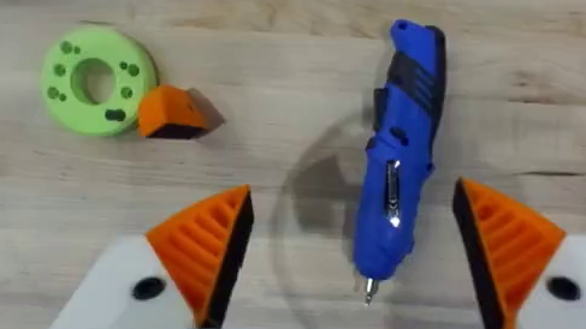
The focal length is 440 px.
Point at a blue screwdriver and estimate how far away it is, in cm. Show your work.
Pixel: (412, 95)
Edge pixels: (382, 280), (419, 25)
Size in the image = sqrt((419 - 382)^2 + (280 - 25)^2) = 258 px
Real size ≈ 20.1 cm
Depth = focal length * real size / size in the image = 440 * 20.1 / 258 = 34.3 cm
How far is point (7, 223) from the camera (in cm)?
38.5
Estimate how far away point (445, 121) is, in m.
0.377
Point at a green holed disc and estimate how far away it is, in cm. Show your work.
Pixel: (93, 47)
Edge pixels: (69, 126), (121, 34)
Size in the image = sqrt((121 - 69)^2 + (126 - 34)^2) = 106 px
Real size ≈ 8.7 cm
Depth = focal length * real size / size in the image = 440 * 8.7 / 106 = 36.1 cm
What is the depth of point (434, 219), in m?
0.383
